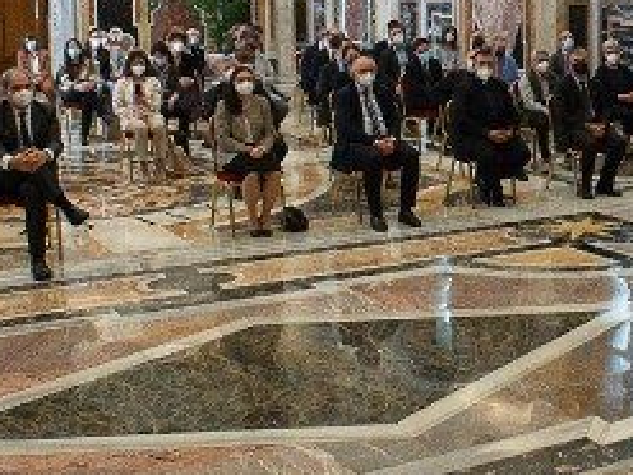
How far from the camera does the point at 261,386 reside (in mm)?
5714

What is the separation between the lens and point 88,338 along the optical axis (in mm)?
6653

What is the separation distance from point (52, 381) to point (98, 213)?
433 cm

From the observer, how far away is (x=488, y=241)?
8546 millimetres

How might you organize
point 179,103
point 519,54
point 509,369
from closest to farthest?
point 509,369 → point 179,103 → point 519,54

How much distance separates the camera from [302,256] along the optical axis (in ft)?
27.3

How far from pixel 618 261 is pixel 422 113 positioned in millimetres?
4735

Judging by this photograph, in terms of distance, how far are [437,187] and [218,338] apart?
15.2 ft

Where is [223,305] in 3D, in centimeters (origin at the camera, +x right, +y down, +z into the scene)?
(-51, 38, 716)

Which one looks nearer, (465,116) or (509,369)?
(509,369)

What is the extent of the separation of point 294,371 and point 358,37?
48.0ft

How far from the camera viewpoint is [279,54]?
72.0ft

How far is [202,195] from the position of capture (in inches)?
427

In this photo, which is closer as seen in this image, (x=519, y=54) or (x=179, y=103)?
(x=179, y=103)

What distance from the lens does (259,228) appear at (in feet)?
29.7

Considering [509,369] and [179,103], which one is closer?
[509,369]

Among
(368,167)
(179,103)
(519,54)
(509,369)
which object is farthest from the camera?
(519,54)

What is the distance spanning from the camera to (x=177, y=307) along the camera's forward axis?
7159 mm

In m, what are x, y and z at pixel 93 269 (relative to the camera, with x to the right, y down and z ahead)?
(-1.42, 0.19, 8.22)

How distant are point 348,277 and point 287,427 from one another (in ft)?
8.56

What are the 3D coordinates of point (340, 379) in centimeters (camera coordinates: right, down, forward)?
(13, 66, 574)

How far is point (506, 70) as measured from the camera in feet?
43.4

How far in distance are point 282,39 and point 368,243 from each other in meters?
13.7
